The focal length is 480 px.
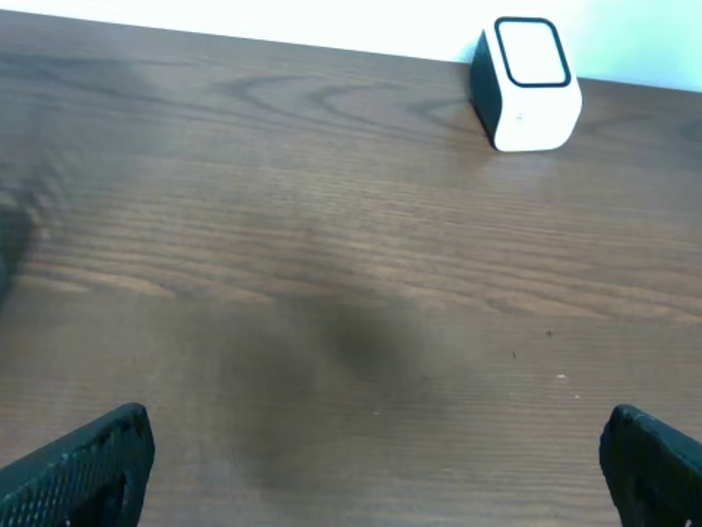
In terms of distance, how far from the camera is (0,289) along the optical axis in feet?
1.101

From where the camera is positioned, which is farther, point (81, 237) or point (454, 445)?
point (81, 237)

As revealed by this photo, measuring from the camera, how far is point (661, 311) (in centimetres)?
39.4

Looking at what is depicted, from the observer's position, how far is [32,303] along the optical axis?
13.51 inches

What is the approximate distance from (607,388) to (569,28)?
42.6cm

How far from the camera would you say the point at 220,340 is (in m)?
0.341

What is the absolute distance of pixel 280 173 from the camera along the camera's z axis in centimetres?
44.0

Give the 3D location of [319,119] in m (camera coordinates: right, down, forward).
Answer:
(-0.032, -0.148, 0.490)

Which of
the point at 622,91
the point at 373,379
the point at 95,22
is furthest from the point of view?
the point at 622,91

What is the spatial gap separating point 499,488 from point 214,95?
0.439m

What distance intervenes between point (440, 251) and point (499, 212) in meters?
0.080

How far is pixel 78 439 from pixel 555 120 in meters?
0.489

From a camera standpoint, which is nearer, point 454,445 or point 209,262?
point 454,445

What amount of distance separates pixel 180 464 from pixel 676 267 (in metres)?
0.443

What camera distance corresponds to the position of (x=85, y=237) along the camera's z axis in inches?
14.92

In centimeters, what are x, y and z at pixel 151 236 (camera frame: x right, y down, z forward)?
(-15.9, -2.2, 38.6)

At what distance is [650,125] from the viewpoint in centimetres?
54.8

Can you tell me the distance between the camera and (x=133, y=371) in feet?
1.059

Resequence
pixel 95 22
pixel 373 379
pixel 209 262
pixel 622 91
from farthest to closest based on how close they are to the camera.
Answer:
pixel 622 91
pixel 95 22
pixel 209 262
pixel 373 379

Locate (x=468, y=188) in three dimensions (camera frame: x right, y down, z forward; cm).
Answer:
(11.4, -7.3, 45.4)

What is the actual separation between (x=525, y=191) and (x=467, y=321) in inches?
6.62

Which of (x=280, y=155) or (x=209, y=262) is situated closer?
(x=209, y=262)

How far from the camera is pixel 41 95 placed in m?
0.467
